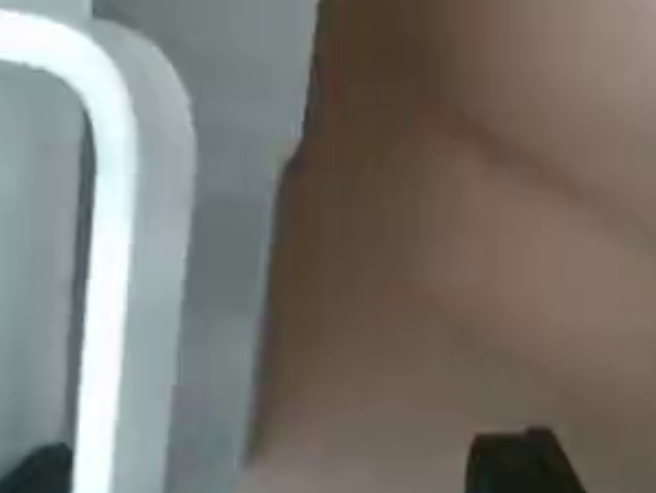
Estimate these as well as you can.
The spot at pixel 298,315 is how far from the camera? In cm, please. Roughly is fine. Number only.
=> 42
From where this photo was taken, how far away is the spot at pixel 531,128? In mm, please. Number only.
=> 341
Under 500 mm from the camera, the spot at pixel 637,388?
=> yes
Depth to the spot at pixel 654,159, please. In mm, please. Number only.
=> 318
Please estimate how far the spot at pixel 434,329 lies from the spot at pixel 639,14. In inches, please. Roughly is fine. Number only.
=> 6
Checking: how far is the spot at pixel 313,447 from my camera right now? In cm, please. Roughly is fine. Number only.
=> 43
